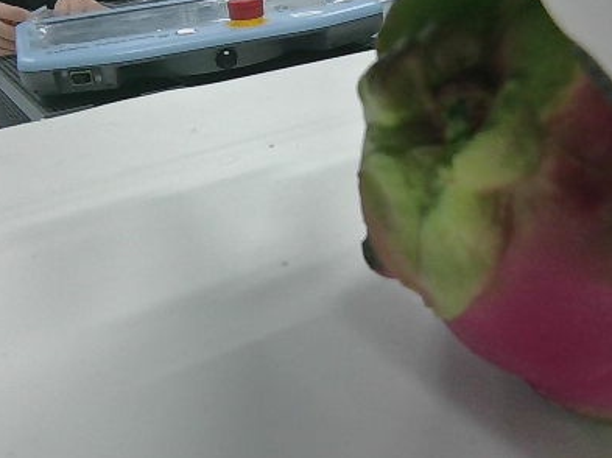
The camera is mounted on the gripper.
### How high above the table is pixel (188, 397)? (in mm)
roughly 0 millimetres

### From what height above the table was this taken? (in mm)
roughly 130 millimetres

